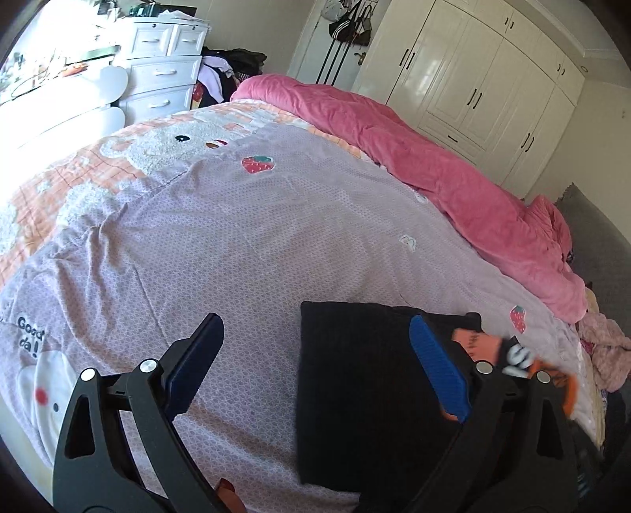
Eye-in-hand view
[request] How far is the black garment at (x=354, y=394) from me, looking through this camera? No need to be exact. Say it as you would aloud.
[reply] seventeen centimetres
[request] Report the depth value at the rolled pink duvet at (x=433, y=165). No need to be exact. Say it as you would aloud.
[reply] fifty-five centimetres
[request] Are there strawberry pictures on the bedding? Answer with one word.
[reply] Yes
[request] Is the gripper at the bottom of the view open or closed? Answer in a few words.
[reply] It is open
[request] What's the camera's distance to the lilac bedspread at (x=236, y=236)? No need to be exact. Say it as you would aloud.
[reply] twenty-six centimetres
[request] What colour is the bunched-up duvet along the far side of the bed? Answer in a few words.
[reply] Bright pink
